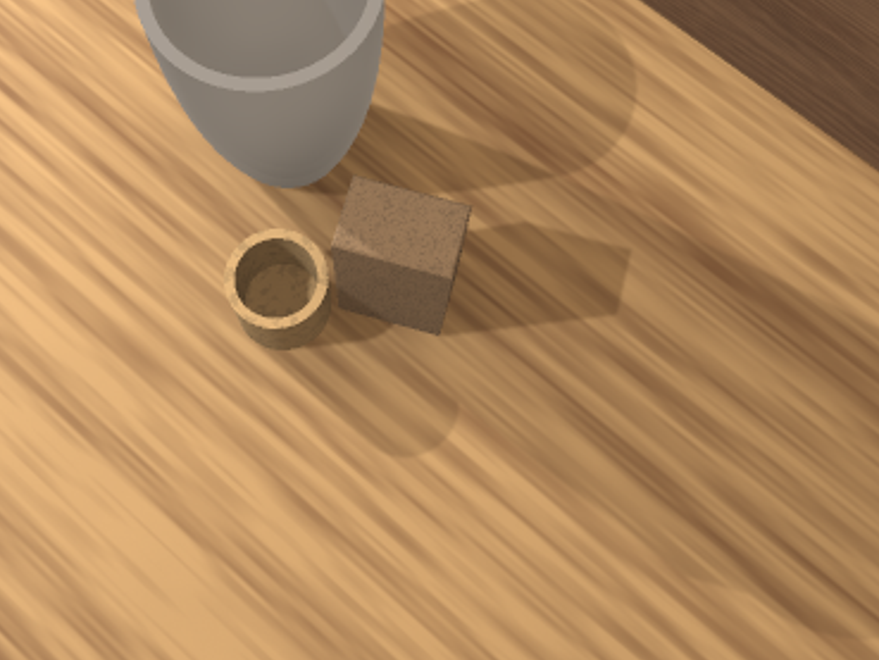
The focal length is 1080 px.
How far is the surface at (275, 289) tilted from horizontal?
0 degrees
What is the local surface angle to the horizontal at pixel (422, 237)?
0 degrees
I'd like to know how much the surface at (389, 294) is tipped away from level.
90 degrees
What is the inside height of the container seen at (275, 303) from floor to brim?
3.1 centimetres
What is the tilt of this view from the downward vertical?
14 degrees
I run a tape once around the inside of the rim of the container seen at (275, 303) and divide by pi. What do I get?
3.0 centimetres
